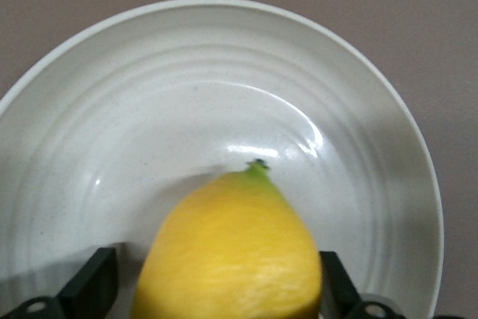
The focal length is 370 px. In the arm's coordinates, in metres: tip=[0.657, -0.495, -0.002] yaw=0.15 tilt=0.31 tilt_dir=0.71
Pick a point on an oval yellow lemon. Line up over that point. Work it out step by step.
Oval yellow lemon: pixel (229, 271)
Going straight down, the gripper lands at: (217, 270)
Gap right in the picture ≈ -0.007 m (as if seen from straight overhead; perspective puts the point's pixel right of the landing spot)
Gap up in the picture ≈ 0.015 m
Picture right, in the arm's axes = (cos(yaw), sin(yaw)) = (cos(0.15), sin(0.15)) = (0.989, 0.149)
Picture up, in the arm's axes = (-sin(yaw), cos(yaw)) = (-0.149, 0.989)
Move = gap right * picture right + gap up * picture up = -0.007 * (0.989, 0.149) + 0.015 * (-0.149, 0.989) = (-0.009, 0.014) m
Target = tip + move = (0.657, -0.495) + (-0.009, 0.014) = (0.648, -0.481) m
Distance to move = sqrt((-0.009)^2 + 0.014^2) = 0.017 m
Already lined up (within 0.02 m)? 0.017 < 0.02, so yes
